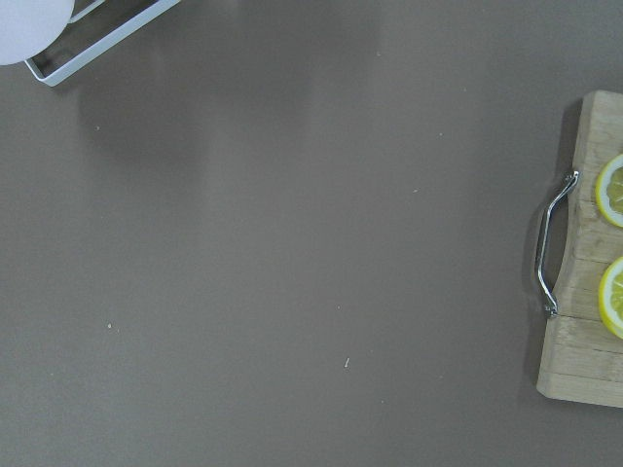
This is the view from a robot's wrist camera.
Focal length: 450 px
<question>Give the depth of point (605, 202) relative to the camera. [centimetres] Tell me briefly.</question>
<answer>34.1 cm.</answer>
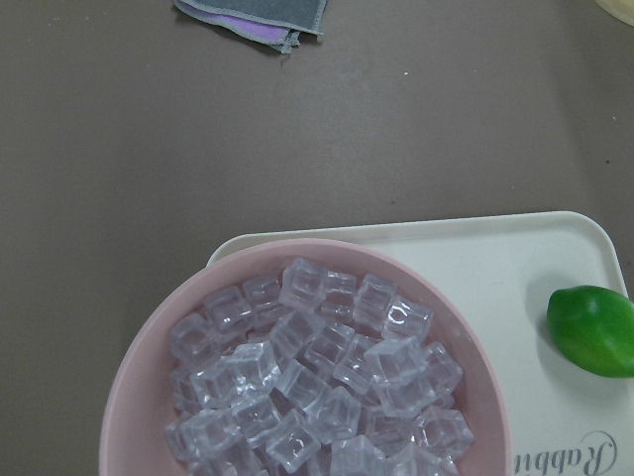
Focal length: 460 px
<question>Give the depth of point (423, 380) relative to the camera. [centimetres] Tell me briefly.</question>
<answer>25.2 cm.</answer>
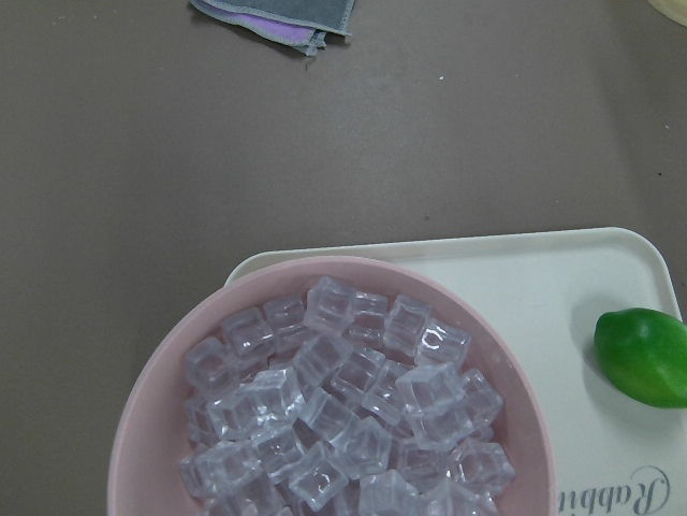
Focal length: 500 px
<question>Give the depth of point (586, 274) relative to the camera. [centimetres] Tell me briefly.</question>
<answer>35.4 cm.</answer>
